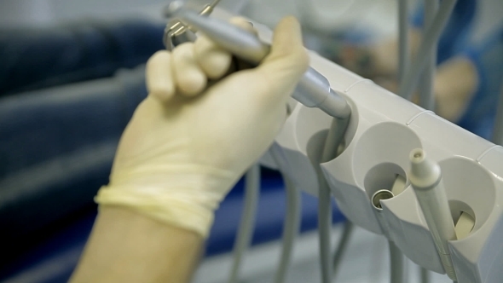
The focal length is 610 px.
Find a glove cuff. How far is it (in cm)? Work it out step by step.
Location: (161, 207)
Endpoints: (98, 192), (212, 220)
Span in the image = √((212 − 98)² + (220 − 192)²) = 117 px
Physical span ≈ 8.0 cm
Depth = focal length × physical span ÷ span in the image = 610 × 8.0 ÷ 117 = 41.7 cm
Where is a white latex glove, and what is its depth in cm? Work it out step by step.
Location: (201, 128)
Endpoints: (130, 208), (297, 22)
Span in the image = √((297 − 130)² + (208 − 22)²) = 250 px
Physical span ≈ 17.3 cm
Depth = focal length × physical span ÷ span in the image = 610 × 17.3 ÷ 250 = 42.2 cm
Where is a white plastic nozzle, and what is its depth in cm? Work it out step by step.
Location: (423, 170)
Endpoints: (414, 149), (430, 188)
Span in the image = √((430 − 414)² + (188 − 149)²) = 42 px
Physical span ≈ 2.5 cm
Depth = focal length × physical span ÷ span in the image = 610 × 2.5 ÷ 42 = 36.3 cm
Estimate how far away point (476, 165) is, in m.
0.43
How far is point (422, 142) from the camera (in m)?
0.45
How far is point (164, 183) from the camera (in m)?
0.42
